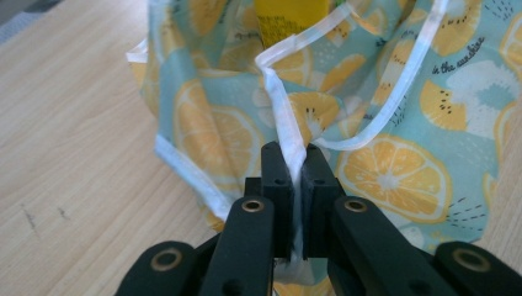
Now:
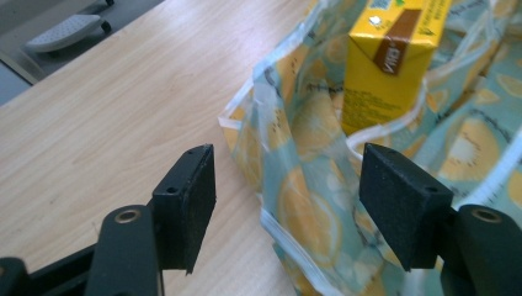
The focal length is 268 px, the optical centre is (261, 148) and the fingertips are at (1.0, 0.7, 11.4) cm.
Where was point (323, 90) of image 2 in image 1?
[253, 37]
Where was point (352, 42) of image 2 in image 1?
out of view
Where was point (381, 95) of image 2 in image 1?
[294, 17]
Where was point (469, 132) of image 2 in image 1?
[398, 53]
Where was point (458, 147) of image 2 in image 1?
[388, 71]
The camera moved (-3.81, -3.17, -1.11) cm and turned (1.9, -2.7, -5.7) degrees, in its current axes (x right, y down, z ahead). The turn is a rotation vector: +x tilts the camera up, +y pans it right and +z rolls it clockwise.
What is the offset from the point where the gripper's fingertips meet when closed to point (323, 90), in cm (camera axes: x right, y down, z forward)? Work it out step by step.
Match in image 1: (253, 37)
Lens distortion: small
With the camera's turn undone = (253, 37) rotated by (-1.9, 2.7, 5.7) degrees = (276, 48)
Shift in x = 276 - 323 = -47 px
Pixels from centre = 276 - 261 = 15 px
Depth = (focal length * move right - pixels from centre * move ahead) / shift = (268 * (-3.81) - 15 * (-1.11)) / (-47) = (-1021.08 - (-16.65)) / (-47) = -1004.43 / (-47) = 21.4 cm
Right of the camera = (x - centre x) * depth / focal length = (323 - 261) * 21.4 / 268 = 5.0 cm
Down from the camera = (y - centre y) * depth / focal length = (90 - 148) * 21.4 / 268 = -4.6 cm
Offset = (right, down, depth) - fingertips = (5.0, -4.6, 21.4) - (1.0, 0.7, 11.4) = (4.0, -5.3, 10.0) cm
If I closed now, would that point be between the fingertips? no
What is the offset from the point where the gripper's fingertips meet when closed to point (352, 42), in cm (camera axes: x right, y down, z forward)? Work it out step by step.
Match in image 1: out of view, so can't triangulate
Depth ≈ 13.5 cm
Right of the camera = (x - centre x) * depth / focal length = (352 - 261) * 13.5 / 268 = 4.6 cm
Down from the camera = (y - centre y) * depth / focal length = (42 - 148) * 13.5 / 268 = -5.3 cm
Offset = (right, down, depth) - fingertips = (4.6, -5.3, 13.5) - (1.0, 0.7, 11.4) = (3.6, -6.0, 2.1) cm
If I closed now, would that point be between the fingertips? no
